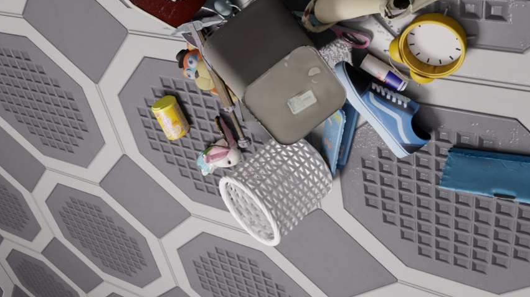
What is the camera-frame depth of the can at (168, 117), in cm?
149.2
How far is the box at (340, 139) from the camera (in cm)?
125.1
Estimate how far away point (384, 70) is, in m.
1.085
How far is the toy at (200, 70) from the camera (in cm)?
129.6
